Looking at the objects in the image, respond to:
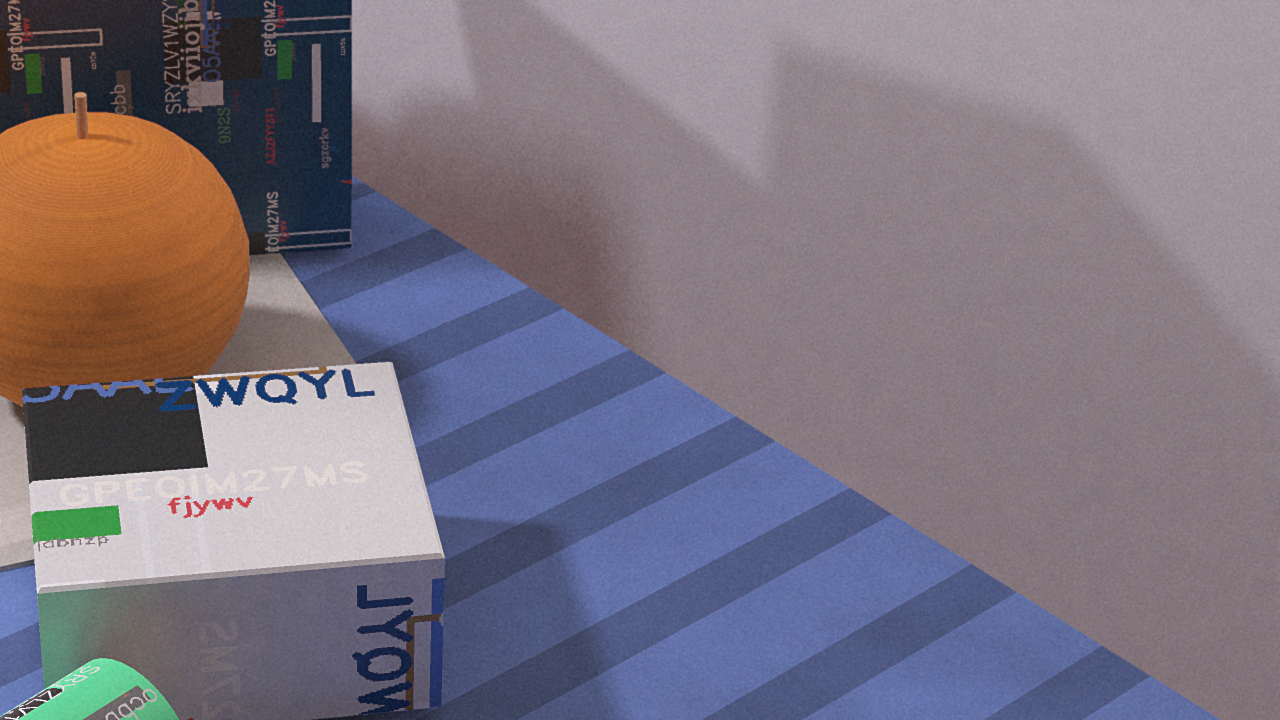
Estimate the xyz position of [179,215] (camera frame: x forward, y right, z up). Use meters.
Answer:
(0.617, -0.099, 0.031)

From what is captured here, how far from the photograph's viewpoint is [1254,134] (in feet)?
2.962

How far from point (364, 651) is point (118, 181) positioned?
0.125m

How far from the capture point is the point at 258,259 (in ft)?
2.326

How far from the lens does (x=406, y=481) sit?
0.568 meters

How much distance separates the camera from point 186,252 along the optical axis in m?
0.616

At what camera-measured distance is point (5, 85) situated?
669 mm

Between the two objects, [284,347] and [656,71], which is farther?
[656,71]

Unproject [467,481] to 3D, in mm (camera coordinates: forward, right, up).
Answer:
(637, -38, -27)

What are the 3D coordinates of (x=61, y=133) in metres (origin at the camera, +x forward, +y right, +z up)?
(0.623, -0.126, 0.049)

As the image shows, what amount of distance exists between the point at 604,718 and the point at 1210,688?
479 millimetres

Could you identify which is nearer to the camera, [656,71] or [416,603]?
[416,603]

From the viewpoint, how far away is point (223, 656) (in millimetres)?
550

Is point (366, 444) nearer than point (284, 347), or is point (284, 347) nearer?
point (366, 444)

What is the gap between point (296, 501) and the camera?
560mm

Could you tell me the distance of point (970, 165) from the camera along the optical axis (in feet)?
3.281

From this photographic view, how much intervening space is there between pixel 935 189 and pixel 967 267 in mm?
30

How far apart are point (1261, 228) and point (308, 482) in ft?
1.451

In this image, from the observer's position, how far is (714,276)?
1.125 metres

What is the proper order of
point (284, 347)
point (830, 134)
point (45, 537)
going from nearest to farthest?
point (45, 537), point (284, 347), point (830, 134)

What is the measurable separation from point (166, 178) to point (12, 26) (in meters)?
0.071

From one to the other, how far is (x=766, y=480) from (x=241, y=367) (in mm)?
126

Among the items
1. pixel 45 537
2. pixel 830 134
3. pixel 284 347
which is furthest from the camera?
pixel 830 134
